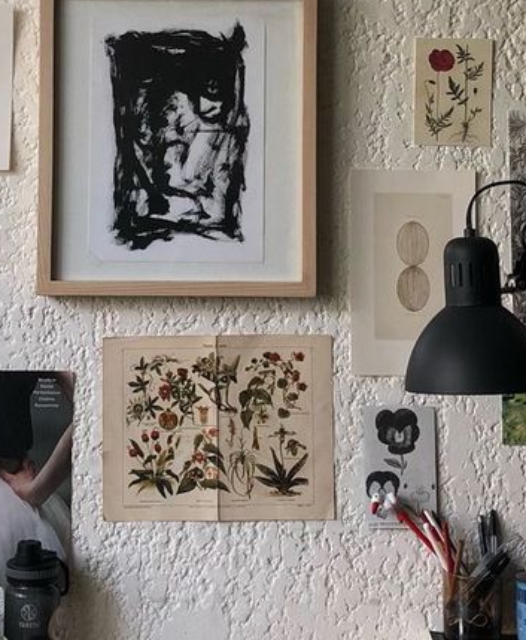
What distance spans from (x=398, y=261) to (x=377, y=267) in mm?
27

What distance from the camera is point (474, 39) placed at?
1.26 metres

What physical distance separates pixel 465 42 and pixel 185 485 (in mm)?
655

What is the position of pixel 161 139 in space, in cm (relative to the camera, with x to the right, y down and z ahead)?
(-13, -22, 125)

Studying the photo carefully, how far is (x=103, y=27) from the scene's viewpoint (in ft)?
4.08

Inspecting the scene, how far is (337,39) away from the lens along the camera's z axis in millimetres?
1262

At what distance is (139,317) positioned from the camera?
4.14ft

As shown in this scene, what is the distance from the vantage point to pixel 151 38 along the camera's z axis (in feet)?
4.10

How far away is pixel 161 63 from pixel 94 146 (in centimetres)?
13

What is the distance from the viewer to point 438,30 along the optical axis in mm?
1262

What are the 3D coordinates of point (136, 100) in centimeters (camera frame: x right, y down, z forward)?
(-16, -27, 125)

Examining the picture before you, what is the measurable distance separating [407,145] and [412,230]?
107 mm

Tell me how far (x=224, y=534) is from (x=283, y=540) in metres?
0.08

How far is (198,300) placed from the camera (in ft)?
4.15

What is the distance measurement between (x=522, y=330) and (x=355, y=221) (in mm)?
292

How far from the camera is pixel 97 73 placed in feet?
4.08

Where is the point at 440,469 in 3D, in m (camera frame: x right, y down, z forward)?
(0.22, 0.19, 1.28)

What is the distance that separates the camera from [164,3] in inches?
49.0
